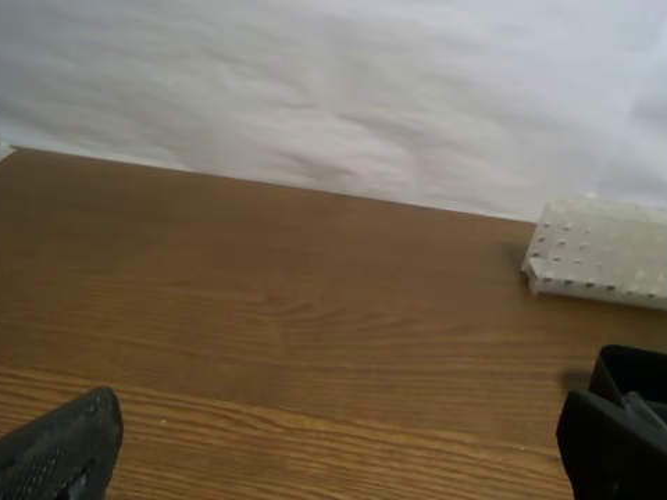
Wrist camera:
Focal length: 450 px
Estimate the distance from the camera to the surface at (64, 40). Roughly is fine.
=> The range from the camera to the surface at (64, 40) is 580 mm.
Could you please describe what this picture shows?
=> A brown wood-grain surface in front of a white backdrop, with a pale object dotted with holes at the right, a dark container partly in view below it, and black gripper fingers at the lower corners.
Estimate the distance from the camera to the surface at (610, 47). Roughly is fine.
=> The camera is separated from the surface at (610, 47) by 520 mm.
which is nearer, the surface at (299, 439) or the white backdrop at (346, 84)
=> Looking at the surface at (299, 439) and the white backdrop at (346, 84), what sits nearer the lens is the surface at (299, 439).
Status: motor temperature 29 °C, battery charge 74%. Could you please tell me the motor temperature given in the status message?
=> The motor temperature is 29 °C.
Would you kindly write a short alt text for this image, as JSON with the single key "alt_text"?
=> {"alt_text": "Gripper view of a wooden tabletop with a white perforated object and a dark container at the right"}
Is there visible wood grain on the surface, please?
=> Yes, there is.
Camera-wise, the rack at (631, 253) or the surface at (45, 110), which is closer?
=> Weighing the rack at (631, 253) against the surface at (45, 110) for camera distance, the nearer is the rack at (631, 253).
